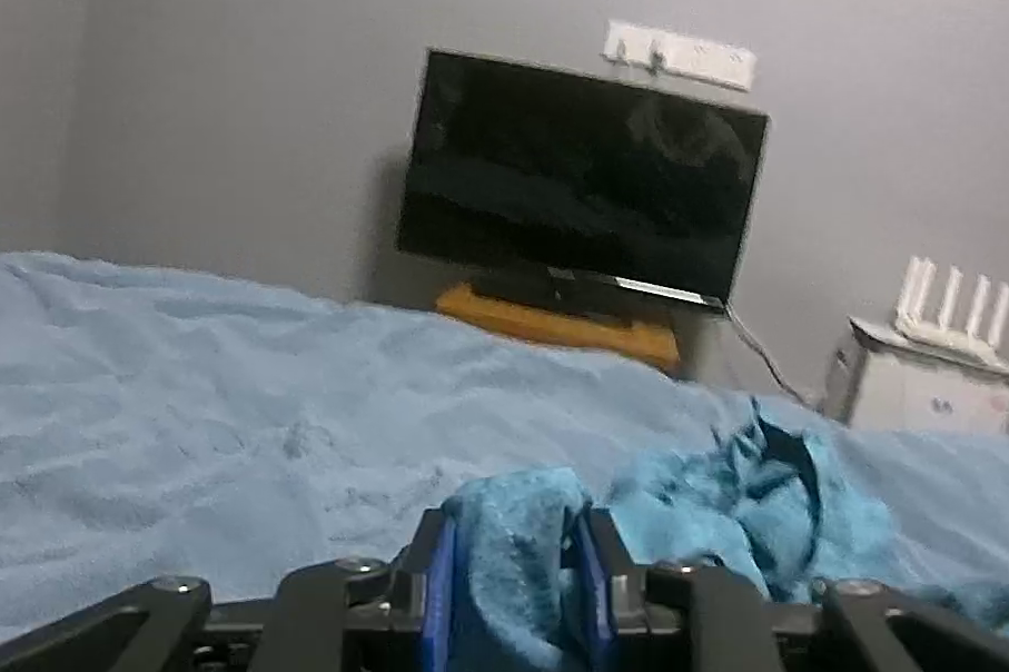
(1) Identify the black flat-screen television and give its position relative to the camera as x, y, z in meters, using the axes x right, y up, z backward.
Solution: (0.166, 0.301, -1.746)
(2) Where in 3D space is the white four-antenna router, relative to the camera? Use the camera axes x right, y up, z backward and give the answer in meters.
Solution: (1.054, 0.076, -1.763)
